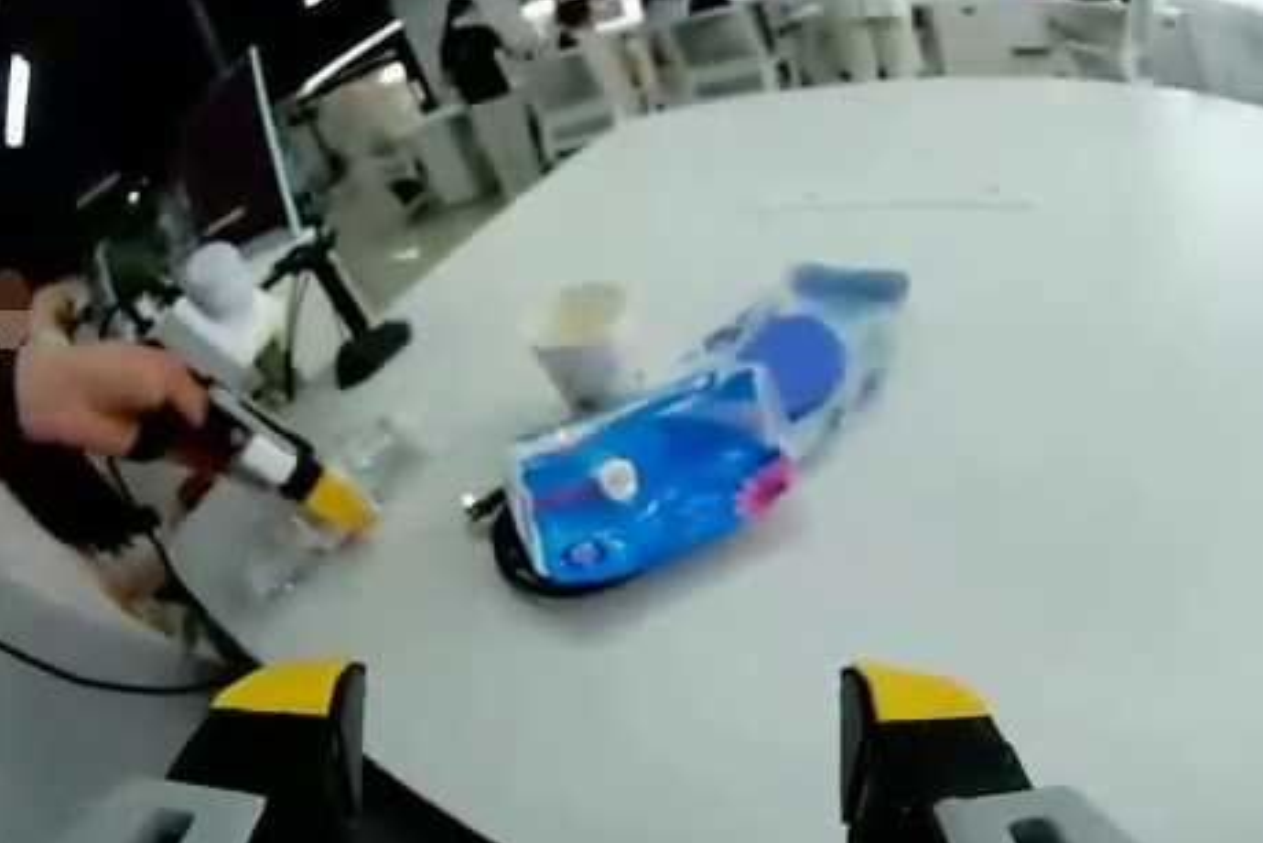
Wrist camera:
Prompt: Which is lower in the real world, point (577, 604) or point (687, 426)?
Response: point (577, 604)

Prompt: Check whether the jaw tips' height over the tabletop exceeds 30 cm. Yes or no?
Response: no

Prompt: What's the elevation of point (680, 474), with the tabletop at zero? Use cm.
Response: 3.1

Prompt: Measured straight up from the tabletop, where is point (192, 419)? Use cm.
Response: 14.2

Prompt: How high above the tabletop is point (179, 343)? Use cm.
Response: 18.0

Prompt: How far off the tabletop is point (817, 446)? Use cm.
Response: 0.0

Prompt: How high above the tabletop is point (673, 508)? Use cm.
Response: 2.8

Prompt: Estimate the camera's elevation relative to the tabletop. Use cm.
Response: 23.2

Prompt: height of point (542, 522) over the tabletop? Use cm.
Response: 4.2

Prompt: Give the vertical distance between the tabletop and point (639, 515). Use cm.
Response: 3.0

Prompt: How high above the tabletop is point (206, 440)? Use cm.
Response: 12.5

